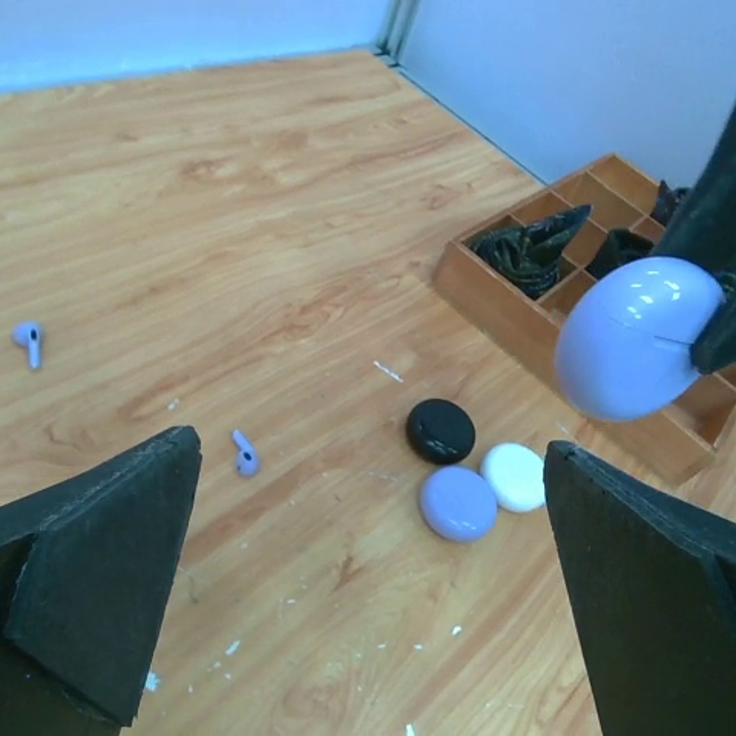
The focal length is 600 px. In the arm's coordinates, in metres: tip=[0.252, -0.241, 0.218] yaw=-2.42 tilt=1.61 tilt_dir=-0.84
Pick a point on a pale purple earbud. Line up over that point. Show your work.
Pale purple earbud: at (28, 333)
Where the gripper would land: (256, 677)
Gap right in the image ≈ -0.169 m
Gap up in the image ≈ 0.173 m
Image right, in the arm's axes = (cos(yaw), sin(yaw)) = (cos(-2.42), sin(-2.42)) = (-0.751, -0.661)
Image up, in the arm's axes = (-sin(yaw), cos(yaw)) = (0.661, -0.751)
Move = gap right × image right + gap up × image up = -0.169 × (-0.751, -0.661) + 0.173 × (0.661, -0.751) = (0.241, -0.018) m
Target = tip + move = (0.252, -0.241) + (0.241, -0.018) = (0.493, -0.259) m
Distance to move = √(0.241² + (-0.018)²) = 0.242 m
Already lined up (within 0.02 m)? 0.242 ≥ 0.02, so no
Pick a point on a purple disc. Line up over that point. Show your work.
Purple disc: at (457, 502)
Where the gripper would land: (256, 677)
Gap right in the image ≈ 0.107 m
Gap up in the image ≈ 0.106 m
Image right, in the arm's axes = (cos(yaw), sin(yaw)) = (cos(-2.42), sin(-2.42)) = (-0.751, -0.661)
Image up, in the arm's axes = (-sin(yaw), cos(yaw)) = (0.661, -0.751)
Move = gap right × image right + gap up × image up = 0.107 × (-0.751, -0.661) + 0.106 × (0.661, -0.751) = (-0.010, -0.150) m
Target = tip + move = (0.252, -0.241) + (-0.010, -0.150) = (0.242, -0.391) m
Distance to move = √((-0.010)² + (-0.150)²) = 0.150 m
Already lined up (within 0.02 m)? 0.150 ≥ 0.02, so no
